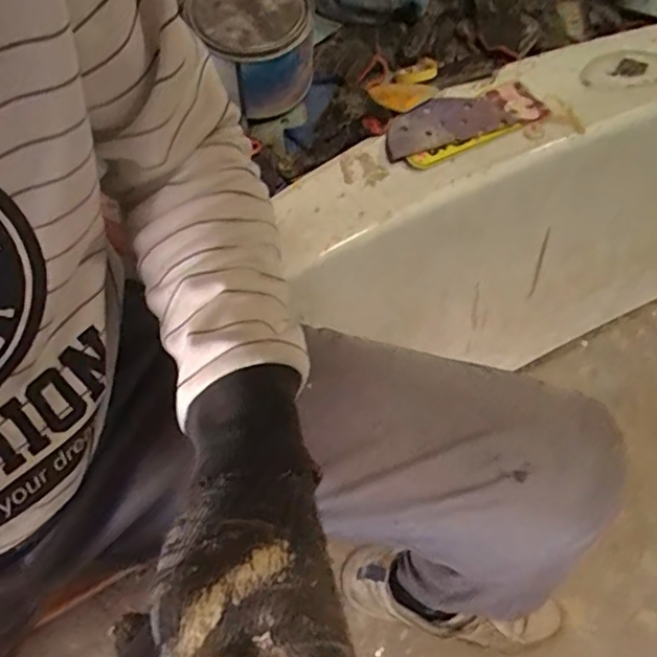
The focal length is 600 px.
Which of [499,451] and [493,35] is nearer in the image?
[499,451]

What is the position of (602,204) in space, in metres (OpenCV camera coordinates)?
(0.290, -0.132, 0.637)

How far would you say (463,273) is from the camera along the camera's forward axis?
65.4cm

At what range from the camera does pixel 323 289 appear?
1.828 feet

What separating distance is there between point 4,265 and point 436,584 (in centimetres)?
50.0

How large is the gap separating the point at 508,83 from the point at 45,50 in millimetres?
481

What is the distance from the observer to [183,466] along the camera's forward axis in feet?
1.34

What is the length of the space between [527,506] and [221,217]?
25.4 centimetres

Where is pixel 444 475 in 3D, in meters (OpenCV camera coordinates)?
(0.073, 0.093, 0.379)

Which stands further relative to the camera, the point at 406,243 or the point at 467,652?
the point at 467,652

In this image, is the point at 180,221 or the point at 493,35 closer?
the point at 180,221

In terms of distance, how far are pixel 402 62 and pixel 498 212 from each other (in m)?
0.19

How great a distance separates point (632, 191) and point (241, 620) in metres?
0.61

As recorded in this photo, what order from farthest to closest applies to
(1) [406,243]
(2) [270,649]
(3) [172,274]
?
(1) [406,243], (3) [172,274], (2) [270,649]

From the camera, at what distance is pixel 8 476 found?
0.33 m

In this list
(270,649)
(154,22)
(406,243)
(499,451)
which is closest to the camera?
(270,649)

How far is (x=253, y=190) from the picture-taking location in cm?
34.7

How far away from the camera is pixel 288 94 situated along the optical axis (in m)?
0.60

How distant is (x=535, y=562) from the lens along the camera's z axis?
0.40 metres

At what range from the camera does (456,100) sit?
1.951 feet

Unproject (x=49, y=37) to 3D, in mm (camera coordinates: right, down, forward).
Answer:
(-108, -113, 232)

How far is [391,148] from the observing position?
580 millimetres

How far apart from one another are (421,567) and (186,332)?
0.43 m
